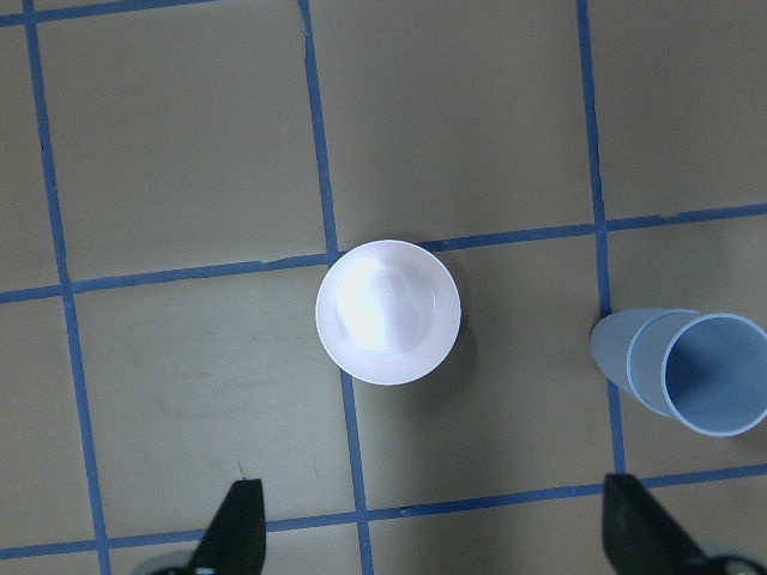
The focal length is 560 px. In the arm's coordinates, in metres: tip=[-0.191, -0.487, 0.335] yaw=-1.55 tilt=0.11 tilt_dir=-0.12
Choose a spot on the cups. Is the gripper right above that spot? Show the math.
Cups: at (690, 379)
Where the gripper would land: (398, 350)
Offset right in the picture ≈ 0.229 m
Offset up in the picture ≈ -0.021 m
Picture right, in the arm's axes = (cos(yaw), sin(yaw)) = (cos(-1.55), sin(-1.55)) = (0.021, -1.000)
Picture up, in the arm's axes = (-sin(yaw), cos(yaw)) = (1.000, 0.021)
Move = offset right × picture right + offset up × picture up = 0.229 × (0.021, -1.000) + (-0.021) × (1.000, 0.021) = (-0.016, -0.229) m
Goal = tip + move = (-0.191, -0.487) + (-0.016, -0.229) = (-0.207, -0.716) m
Distance to move = √((-0.016)² + (-0.229)²) = 0.230 m
Lined up (within 0.02 m)? 0.230 ≥ 0.02, so no
